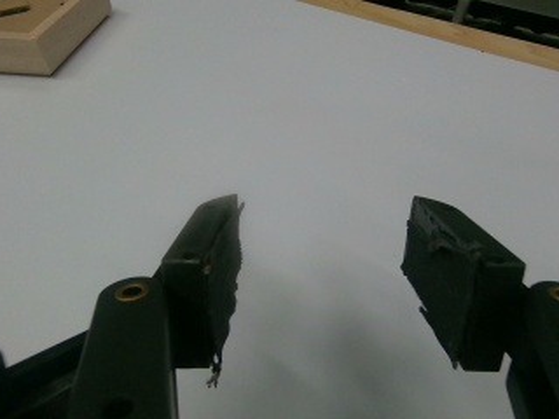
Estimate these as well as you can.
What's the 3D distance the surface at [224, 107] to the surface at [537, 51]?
315 millimeters.

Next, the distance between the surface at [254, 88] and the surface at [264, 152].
74 millimeters.

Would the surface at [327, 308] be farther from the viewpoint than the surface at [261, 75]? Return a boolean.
False

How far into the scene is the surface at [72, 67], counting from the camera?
293 millimeters.

